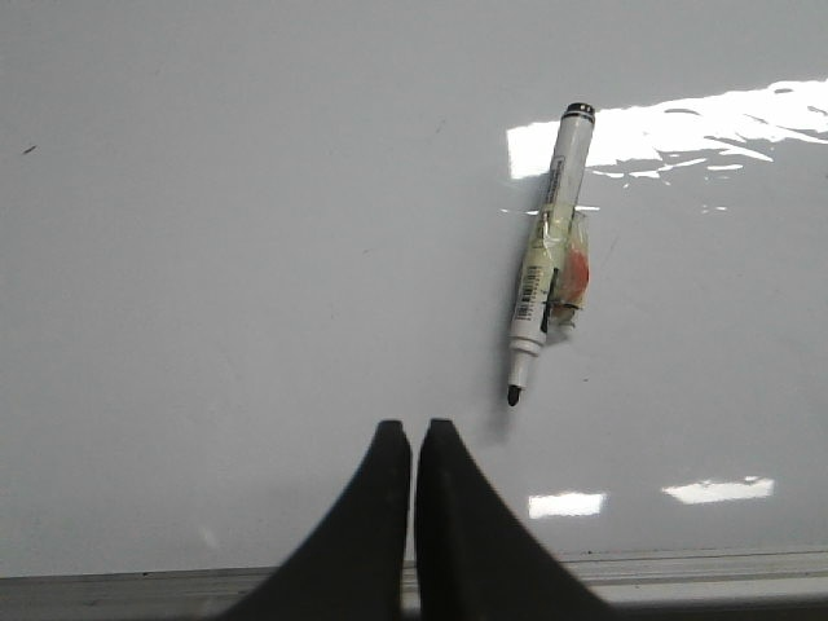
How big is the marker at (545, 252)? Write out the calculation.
Real size ≈ 13.9 cm
Opposite edges: (509, 402), (582, 104)
Size in the image = √((582 - 509)² + (402 - 104)²) = 307 px
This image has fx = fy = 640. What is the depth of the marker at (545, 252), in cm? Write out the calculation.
Depth = focal length · real size / size in the image = 640 · 13.9 / 307 = 29.0 cm
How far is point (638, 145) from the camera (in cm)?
30.8
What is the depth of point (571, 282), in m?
0.270
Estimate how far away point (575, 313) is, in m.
0.277
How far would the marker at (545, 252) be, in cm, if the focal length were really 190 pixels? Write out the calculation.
Depth = focal length · real size / size in the image = 190 · 13.9 / 307 = 8.6 cm
